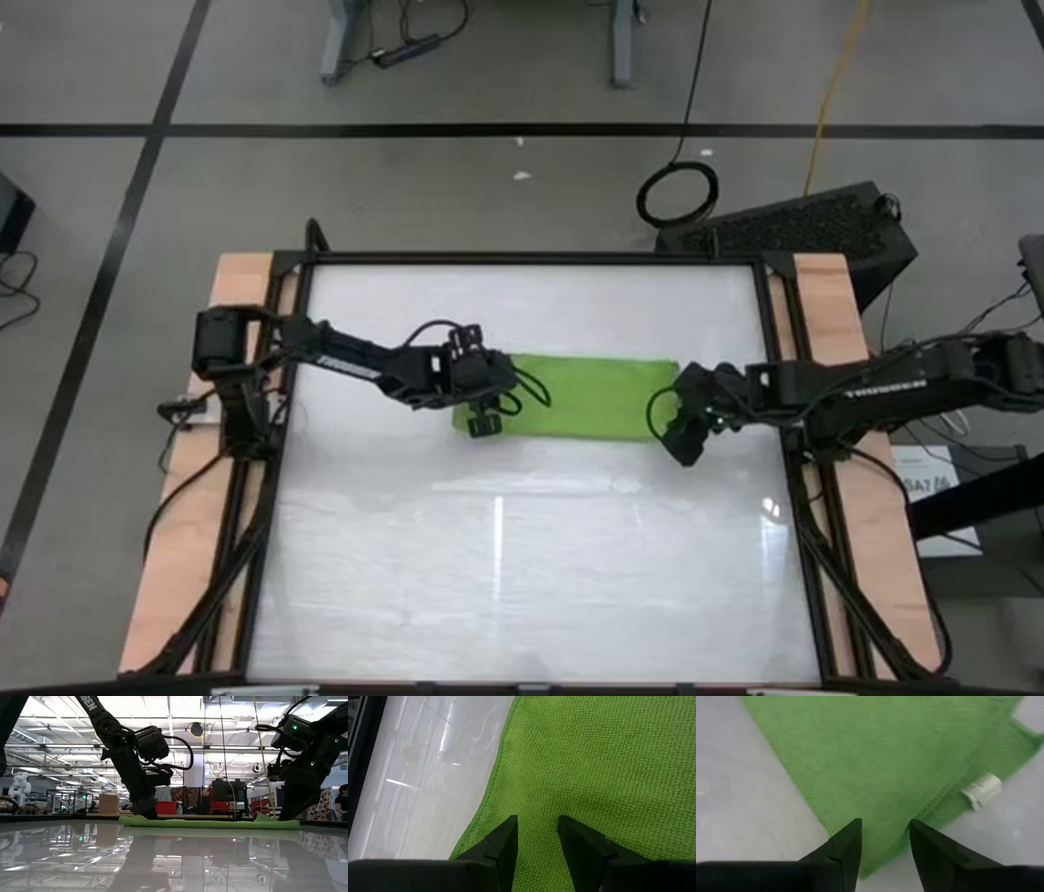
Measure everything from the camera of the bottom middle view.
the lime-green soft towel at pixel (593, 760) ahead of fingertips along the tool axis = 1.7 centimetres.
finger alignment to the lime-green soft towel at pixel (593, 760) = Right 3.5 centimetres, up 3.8 centimetres.
